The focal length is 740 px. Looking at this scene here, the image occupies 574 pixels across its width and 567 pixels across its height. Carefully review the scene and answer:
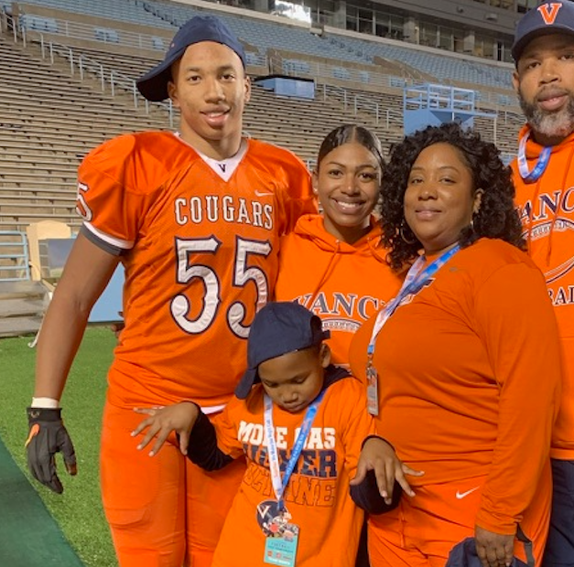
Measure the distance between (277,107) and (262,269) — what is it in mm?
24117

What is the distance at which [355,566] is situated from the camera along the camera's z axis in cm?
200

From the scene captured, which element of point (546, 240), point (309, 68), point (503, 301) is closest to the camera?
point (503, 301)

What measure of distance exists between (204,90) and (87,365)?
6.70m

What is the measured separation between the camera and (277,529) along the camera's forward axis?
6.18 feet

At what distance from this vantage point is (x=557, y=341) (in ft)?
5.49

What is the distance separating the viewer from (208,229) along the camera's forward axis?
215cm

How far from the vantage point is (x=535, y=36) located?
2065 millimetres

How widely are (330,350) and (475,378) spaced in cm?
49

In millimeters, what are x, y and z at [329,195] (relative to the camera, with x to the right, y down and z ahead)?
(128, -263, 2233)

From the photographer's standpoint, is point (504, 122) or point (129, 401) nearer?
point (129, 401)

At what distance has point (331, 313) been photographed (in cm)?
217

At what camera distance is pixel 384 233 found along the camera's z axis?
6.81 feet

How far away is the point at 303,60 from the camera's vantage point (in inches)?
1233

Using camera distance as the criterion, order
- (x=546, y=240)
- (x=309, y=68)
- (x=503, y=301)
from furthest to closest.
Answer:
1. (x=309, y=68)
2. (x=546, y=240)
3. (x=503, y=301)

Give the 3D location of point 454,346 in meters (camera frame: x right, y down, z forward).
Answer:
(0.40, 0.15, 1.73)

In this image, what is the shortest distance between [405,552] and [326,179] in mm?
1094

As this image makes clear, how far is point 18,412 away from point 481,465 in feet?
18.1

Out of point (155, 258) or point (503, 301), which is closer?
point (503, 301)

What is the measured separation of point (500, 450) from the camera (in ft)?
5.47

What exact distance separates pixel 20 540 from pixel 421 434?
3043 mm

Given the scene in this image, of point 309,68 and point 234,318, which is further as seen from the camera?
point 309,68

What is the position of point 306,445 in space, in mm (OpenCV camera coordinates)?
(50, 415, 1880)
